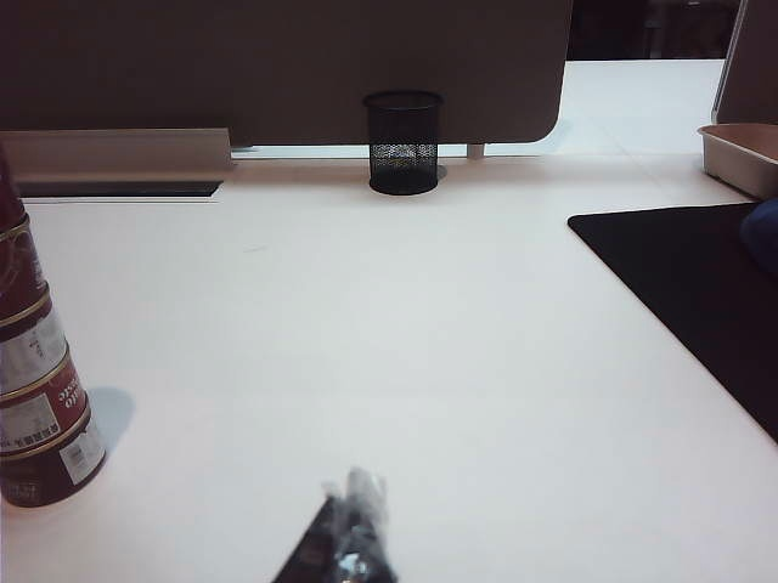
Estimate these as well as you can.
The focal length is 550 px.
Question: What's the depth to the can located at (39, 476)?
Options: 27.5 centimetres | 18.3 centimetres
Answer: 27.5 centimetres

Question: Looking at this frame, should the TCP go left to align with the can located at (39, 476)?
Options: No | Yes
Answer: Yes

